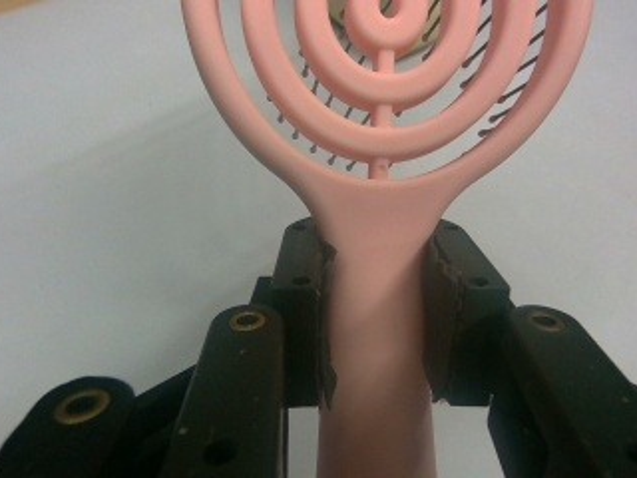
What's the straight distance from the point at (622,307) over to the brush handle at (377,329) (centimeters)?
Answer:
about 15.8 centimeters
What's the straight distance from the point at (60,136) over to the point at (524,385) (centimeters)?
Answer:
about 24.6 centimeters
What's the straight distance from the point at (98,104) over to the point at (112,48) (centimeters)?
Answer:
about 4.8 centimeters
What's the straight distance from the point at (568,218) over to the point at (265,190) (centimeters)?
Answer:
about 15.2 centimeters
Depth-wise, the brush handle at (377,329) or the point at (98,104): which comes first?
Answer:
the brush handle at (377,329)
Given the point at (112,48) and the point at (60,136), return the one farther from the camera.
Answer:
the point at (112,48)
How far is the point at (265,190) from where the picture was taken (centimeters)?
Answer:
about 21.4 centimeters
How far from the camera would you say the point at (622,307) is (centimeters)?
Answer:
about 18.8 centimeters
